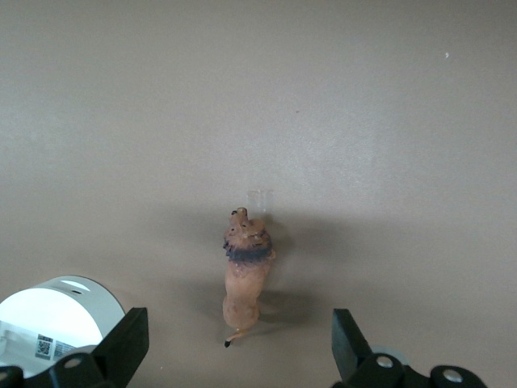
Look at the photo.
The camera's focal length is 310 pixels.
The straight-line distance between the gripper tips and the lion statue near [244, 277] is 5.5 cm.
